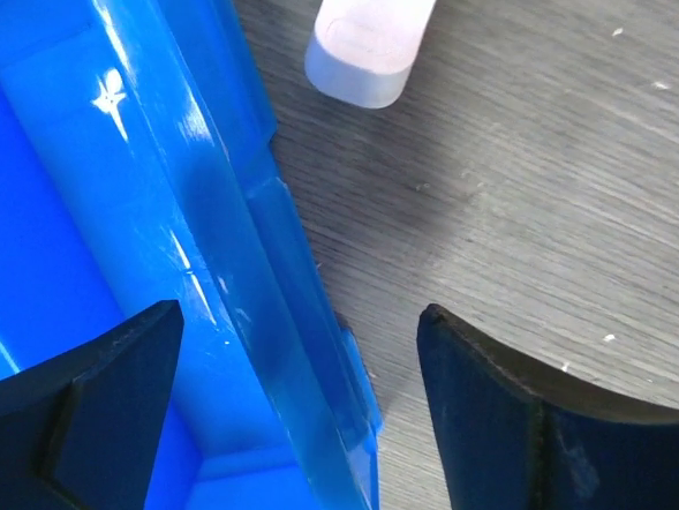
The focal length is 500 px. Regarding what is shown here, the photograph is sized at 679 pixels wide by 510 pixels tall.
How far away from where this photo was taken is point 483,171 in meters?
0.17

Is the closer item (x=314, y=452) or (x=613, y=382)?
(x=314, y=452)

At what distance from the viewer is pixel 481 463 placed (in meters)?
0.10

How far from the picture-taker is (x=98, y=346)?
10.3cm

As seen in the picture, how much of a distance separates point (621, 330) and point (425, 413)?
0.08 metres

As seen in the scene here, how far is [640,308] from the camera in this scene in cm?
19.1

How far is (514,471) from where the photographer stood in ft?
0.27

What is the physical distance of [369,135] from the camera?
0.17 m

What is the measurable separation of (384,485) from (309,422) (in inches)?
4.87

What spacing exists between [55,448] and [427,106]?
14.0cm

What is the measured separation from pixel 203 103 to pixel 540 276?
0.450 feet

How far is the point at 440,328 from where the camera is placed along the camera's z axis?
4.91 inches

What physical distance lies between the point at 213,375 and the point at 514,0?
176 mm

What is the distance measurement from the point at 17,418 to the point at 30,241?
0.413 ft

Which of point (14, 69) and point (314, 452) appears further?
point (14, 69)

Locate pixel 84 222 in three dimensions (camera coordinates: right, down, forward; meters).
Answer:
(-0.097, -0.013, 0.184)

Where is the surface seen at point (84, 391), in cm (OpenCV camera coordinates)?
(-4.4, 2.4, 8.3)

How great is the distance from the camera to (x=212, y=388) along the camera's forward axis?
0.698ft

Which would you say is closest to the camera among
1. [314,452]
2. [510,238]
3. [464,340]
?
[464,340]

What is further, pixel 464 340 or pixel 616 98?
pixel 616 98

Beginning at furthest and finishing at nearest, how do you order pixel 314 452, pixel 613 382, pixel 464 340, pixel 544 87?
pixel 613 382, pixel 544 87, pixel 314 452, pixel 464 340

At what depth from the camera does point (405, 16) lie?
134 millimetres

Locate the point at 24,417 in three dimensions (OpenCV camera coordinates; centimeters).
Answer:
(-4.4, 2.3, 6.6)
